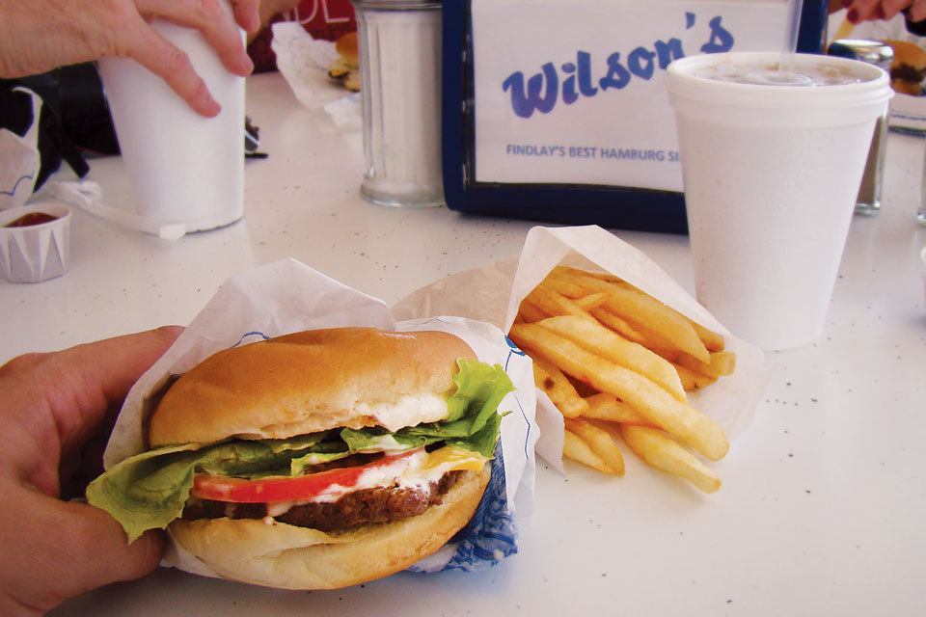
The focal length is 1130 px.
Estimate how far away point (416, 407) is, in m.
0.366
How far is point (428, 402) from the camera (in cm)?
36.9
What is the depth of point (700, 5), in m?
0.581
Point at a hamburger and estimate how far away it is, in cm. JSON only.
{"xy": [315, 455], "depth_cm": 35.8}
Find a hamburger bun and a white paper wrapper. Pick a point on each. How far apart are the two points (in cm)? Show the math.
Hamburger bun: at (316, 406), depth ≈ 35.3 cm
White paper wrapper: at (346, 306), depth ≈ 42.1 cm
Offset in the image plane ≈ 3.1 cm
Depth offset = 42.1 - 35.3 = 6.8 cm
Total distance = sqrt(offset in the image plane^2 + depth offset^2) = sqrt(3.1^2 + 6.8^2) = 7.5 cm
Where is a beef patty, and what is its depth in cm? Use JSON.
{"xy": [336, 509], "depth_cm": 35.6}
